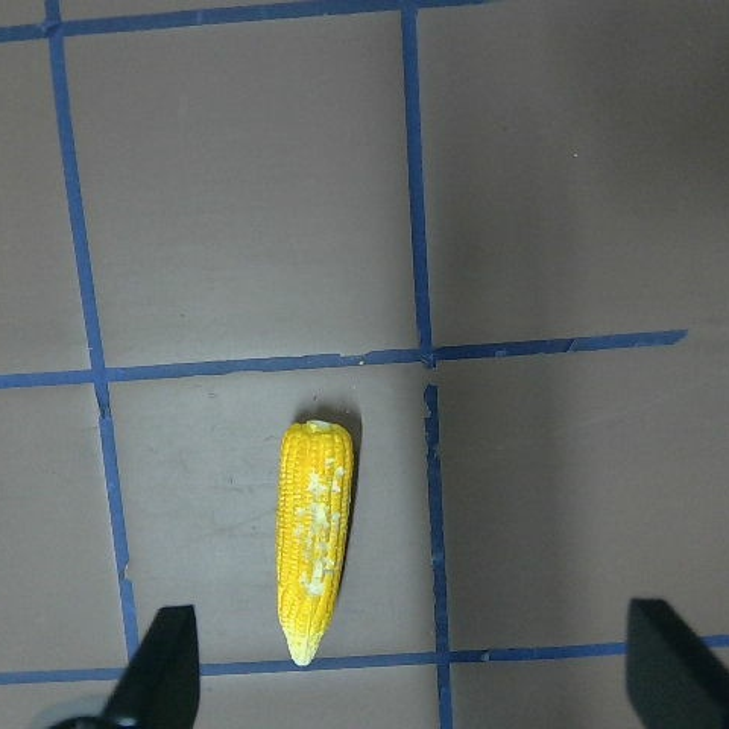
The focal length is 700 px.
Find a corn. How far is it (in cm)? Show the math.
Pixel: (315, 451)
Edge pixels: (301, 664), (320, 420)
Apparent span = √((320 − 301)² + (664 − 420)²) = 245 px
Physical span ≈ 17.8 cm
Depth = focal length × physical span / apparent span = 700 × 17.8 / 245 = 50.9 cm
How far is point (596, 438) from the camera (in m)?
0.51
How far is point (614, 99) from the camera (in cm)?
46.8
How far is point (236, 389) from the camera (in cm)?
50.7
